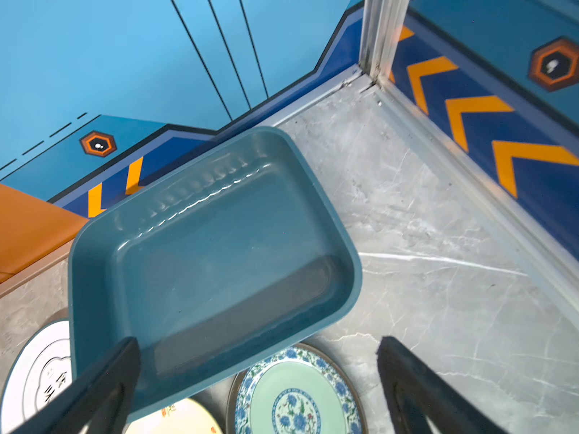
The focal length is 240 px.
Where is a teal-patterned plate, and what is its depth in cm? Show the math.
Location: (293, 395)
Endpoints: (232, 388), (352, 388)
Size in the image = 352 - 232 = 120 px
Physical size ~ 13.7 cm
Depth = focal length * physical size / size in the image = 240 * 13.7 / 120 = 27.4 cm
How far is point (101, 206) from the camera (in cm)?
45.1
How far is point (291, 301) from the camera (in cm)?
31.1
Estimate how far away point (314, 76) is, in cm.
43.2
